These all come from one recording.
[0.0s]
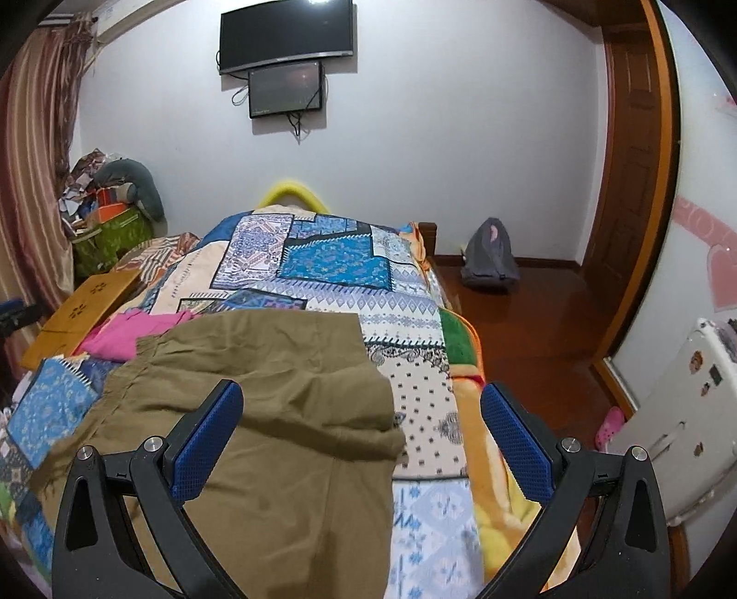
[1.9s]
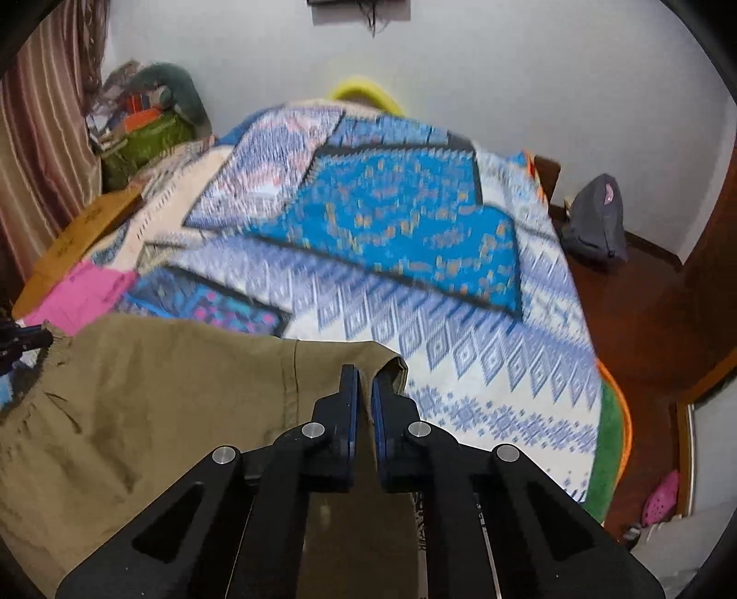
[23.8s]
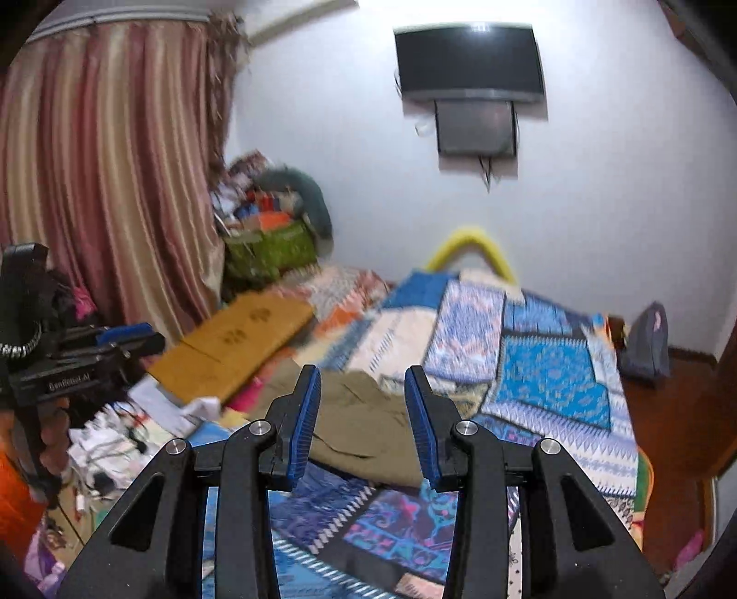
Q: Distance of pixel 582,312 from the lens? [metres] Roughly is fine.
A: 1.3m
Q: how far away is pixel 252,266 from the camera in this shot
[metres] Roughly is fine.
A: 1.7m
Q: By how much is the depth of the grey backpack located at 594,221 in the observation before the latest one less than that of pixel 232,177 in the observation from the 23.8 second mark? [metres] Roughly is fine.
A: 0.8m
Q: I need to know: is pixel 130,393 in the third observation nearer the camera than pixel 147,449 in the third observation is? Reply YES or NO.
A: NO
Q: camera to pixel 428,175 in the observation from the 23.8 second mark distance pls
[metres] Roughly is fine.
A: 1.4m
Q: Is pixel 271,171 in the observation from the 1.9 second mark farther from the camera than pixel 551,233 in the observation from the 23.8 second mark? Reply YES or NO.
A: NO
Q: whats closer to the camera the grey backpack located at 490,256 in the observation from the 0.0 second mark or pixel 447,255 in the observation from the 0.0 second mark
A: The grey backpack located at 490,256 in the observation from the 0.0 second mark
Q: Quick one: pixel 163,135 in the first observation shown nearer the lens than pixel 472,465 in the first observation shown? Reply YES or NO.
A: NO
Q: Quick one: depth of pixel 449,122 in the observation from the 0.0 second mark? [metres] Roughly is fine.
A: 1.3m
